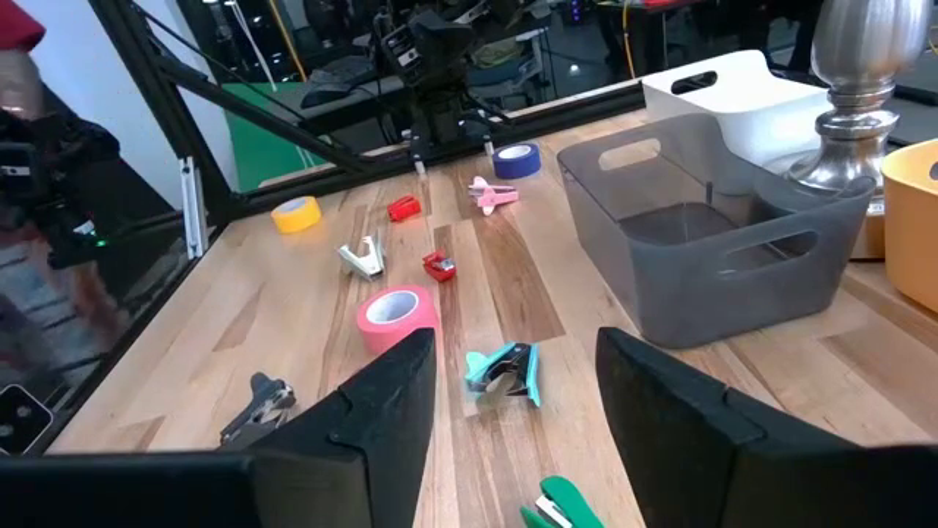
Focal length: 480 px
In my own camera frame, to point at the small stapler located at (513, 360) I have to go down.
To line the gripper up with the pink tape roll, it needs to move 7.5 centimeters to the left.
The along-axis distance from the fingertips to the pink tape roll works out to 25.0 centimeters.
